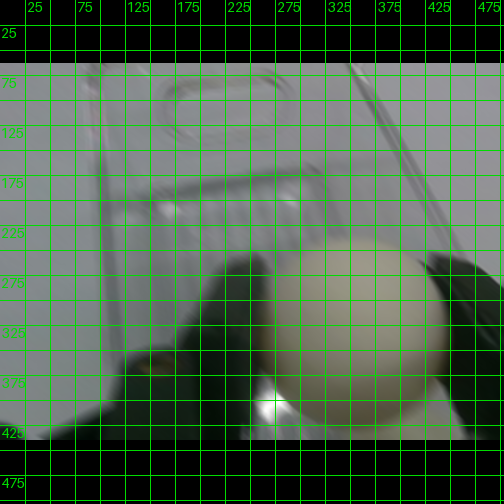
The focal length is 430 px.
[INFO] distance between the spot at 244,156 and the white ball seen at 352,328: 18.0 cm
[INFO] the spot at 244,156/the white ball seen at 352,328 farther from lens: The spot at 244,156
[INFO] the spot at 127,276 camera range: 19.9 cm
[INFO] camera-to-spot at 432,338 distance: 6.8 cm
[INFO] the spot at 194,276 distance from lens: 19.8 cm
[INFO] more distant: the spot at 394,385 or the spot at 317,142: The spot at 317,142
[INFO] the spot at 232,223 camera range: 21.3 cm
